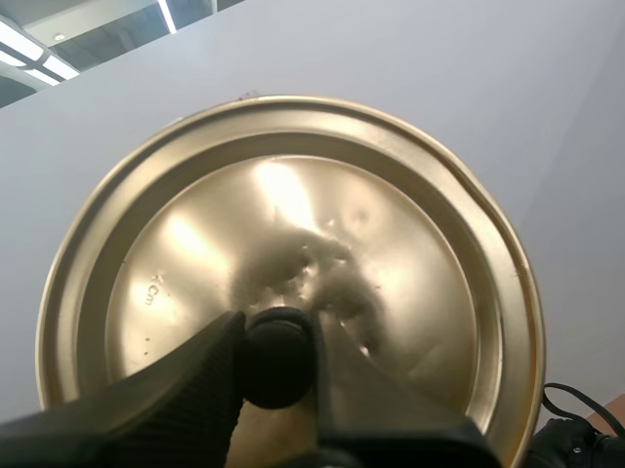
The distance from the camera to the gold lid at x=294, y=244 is 0.144 m.
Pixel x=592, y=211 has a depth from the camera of 0.578 m.
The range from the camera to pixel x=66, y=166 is 0.514 m.
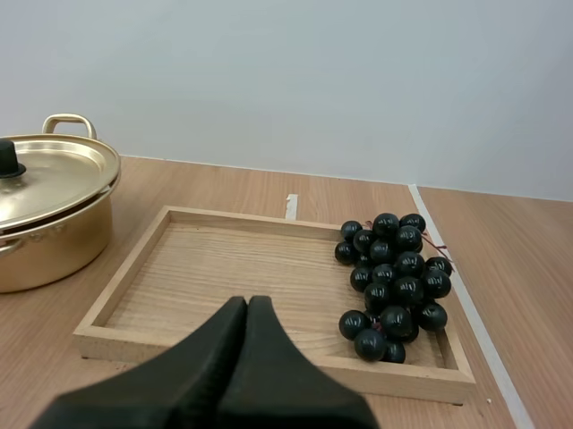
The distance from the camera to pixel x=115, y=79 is 0.434 m.
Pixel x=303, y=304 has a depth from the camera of 0.281 m.
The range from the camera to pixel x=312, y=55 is 0.402 m.
